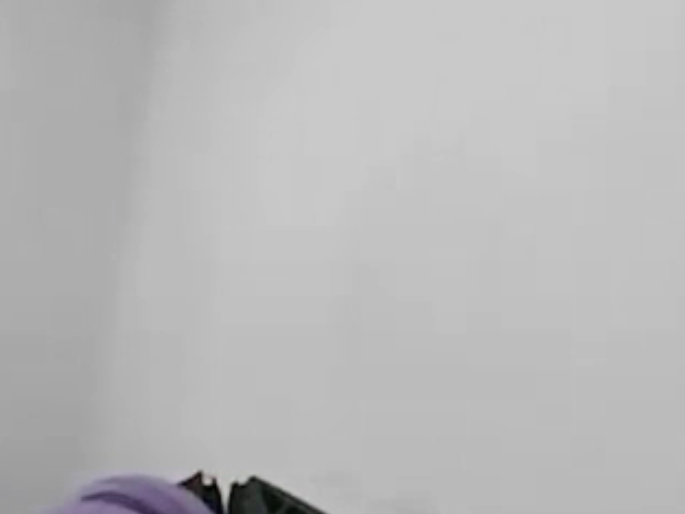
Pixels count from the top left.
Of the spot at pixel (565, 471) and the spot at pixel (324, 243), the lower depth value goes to the spot at pixel (565, 471).
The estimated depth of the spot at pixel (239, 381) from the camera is 131.1 cm.
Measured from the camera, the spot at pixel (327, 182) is 121.4 cm away.
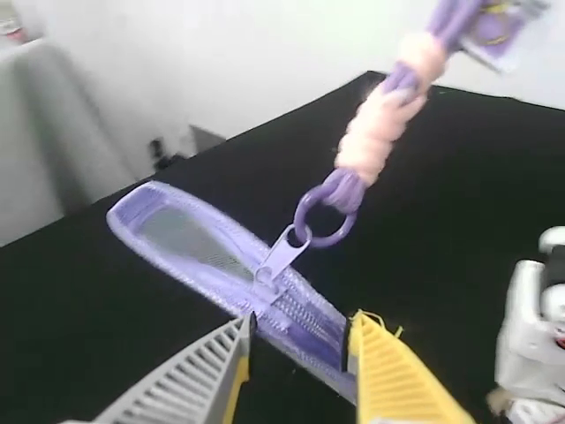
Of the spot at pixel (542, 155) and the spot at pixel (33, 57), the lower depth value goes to the spot at pixel (542, 155).
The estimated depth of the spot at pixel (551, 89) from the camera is 60.9 cm.
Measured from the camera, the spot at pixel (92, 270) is 43.3 cm away.
